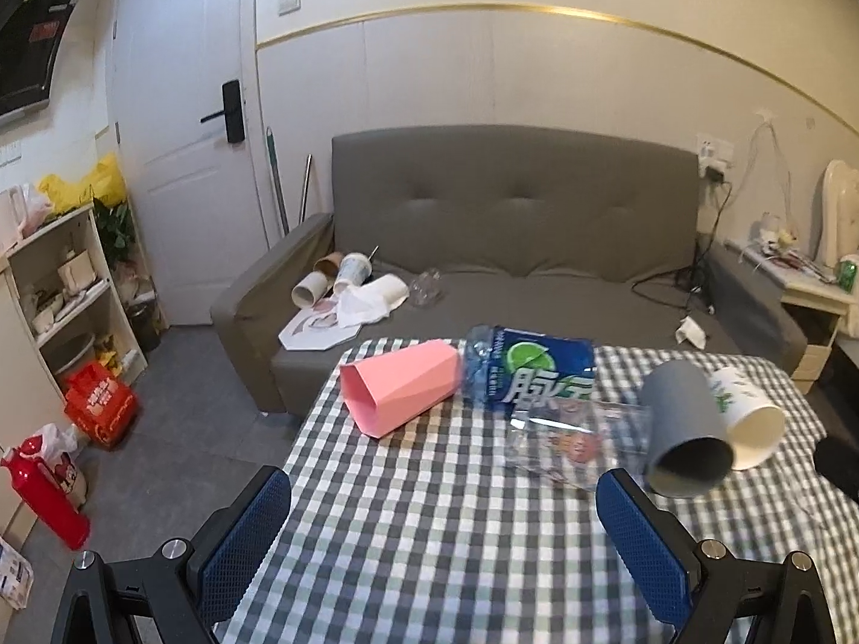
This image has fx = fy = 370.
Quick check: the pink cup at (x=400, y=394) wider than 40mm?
Yes

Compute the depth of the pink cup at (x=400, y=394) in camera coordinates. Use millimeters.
276mm

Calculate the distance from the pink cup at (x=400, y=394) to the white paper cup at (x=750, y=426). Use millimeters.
307mm

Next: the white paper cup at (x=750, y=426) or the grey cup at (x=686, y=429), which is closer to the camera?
The grey cup

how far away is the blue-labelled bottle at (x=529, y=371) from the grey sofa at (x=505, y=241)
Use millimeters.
817mm

